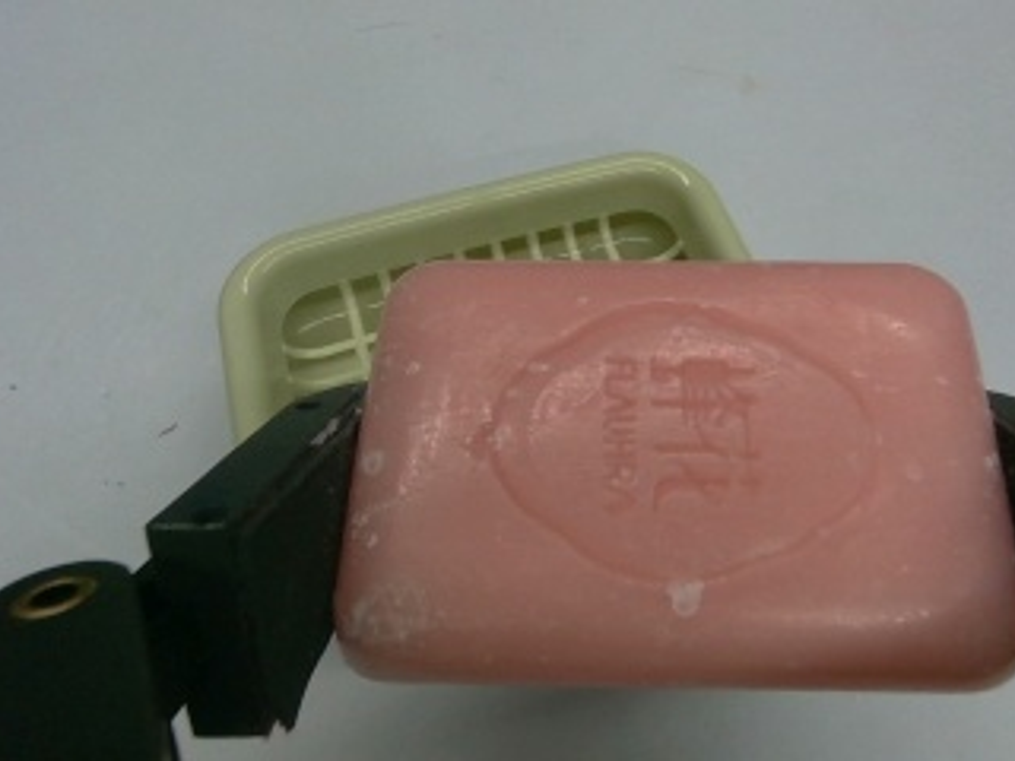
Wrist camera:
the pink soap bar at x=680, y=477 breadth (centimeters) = 4.5
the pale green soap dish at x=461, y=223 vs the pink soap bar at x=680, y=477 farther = pale green soap dish
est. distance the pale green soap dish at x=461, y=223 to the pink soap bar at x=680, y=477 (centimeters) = 11.7
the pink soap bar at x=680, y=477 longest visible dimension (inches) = 2.7
